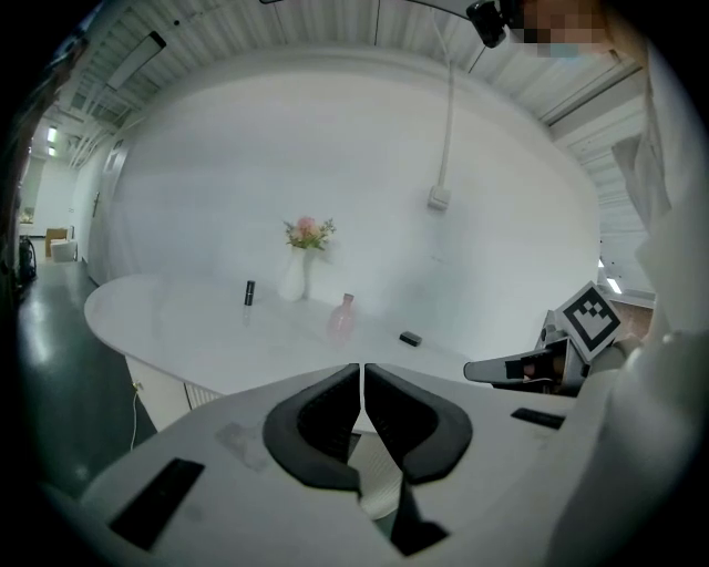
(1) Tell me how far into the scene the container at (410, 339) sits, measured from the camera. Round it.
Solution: 0.47 metres.
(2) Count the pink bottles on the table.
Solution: There is one pink bottle on the table.
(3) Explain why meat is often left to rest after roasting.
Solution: Resting lets the juices settle back through the meat so that it stays moist when sliced.
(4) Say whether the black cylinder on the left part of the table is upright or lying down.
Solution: The black cylinder is standing upright.
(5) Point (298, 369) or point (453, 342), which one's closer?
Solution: Point (298, 369).
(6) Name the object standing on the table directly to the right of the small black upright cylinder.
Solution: It is a white vase holding flowers.
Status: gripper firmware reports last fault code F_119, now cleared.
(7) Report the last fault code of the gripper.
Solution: The last fault code is F_119.
